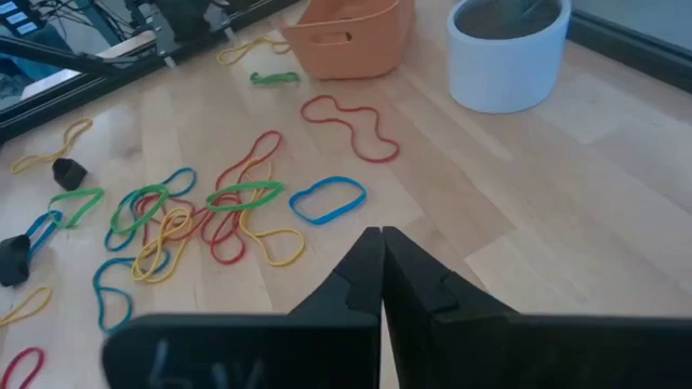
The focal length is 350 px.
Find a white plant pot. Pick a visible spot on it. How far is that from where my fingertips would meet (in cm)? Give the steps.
Where the fingertips would meet: at (378, 252), depth ~ 10.9 cm
White plant pot: at (505, 49), depth ~ 28.2 cm
Forward = object depth - fingertip depth = 28.2 - 10.9 = 17.3 cm
Right of the fingertips ~ 12.0 cm
Down from the fingertips ~ -13.5 cm
Total distance = sqrt(forward**2 + right**2 + down**2) = sqrt(17.3**2 + 12.0**2 + (-13.5)**2) = 25.0 cm
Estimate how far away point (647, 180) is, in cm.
25.3
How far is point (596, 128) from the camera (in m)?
0.292
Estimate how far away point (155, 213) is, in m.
0.364
